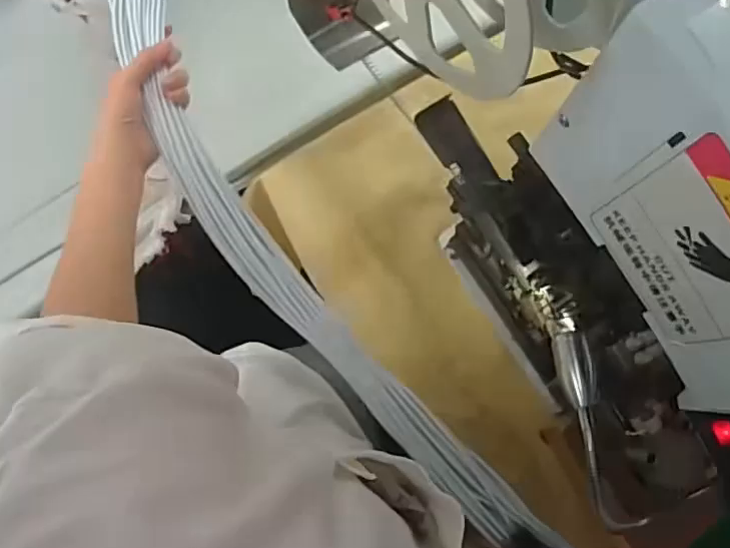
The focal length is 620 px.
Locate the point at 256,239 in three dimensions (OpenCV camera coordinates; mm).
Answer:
(-91, -29, 513)

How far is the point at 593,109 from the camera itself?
0.899 ft

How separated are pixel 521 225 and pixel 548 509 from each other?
33.8 centimetres

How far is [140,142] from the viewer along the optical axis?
0.470 metres

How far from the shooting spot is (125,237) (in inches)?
17.11

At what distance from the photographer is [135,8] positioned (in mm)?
490

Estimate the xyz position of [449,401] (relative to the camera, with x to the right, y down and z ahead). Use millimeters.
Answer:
(89, 134, 637)

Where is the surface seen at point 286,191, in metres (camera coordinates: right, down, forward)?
(-0.086, -0.089, 0.664)

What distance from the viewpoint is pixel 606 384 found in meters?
0.516

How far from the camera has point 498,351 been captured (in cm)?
63.7

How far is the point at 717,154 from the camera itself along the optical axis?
21.2 cm

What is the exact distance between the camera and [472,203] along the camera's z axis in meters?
0.549

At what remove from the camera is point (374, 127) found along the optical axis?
26.60 inches
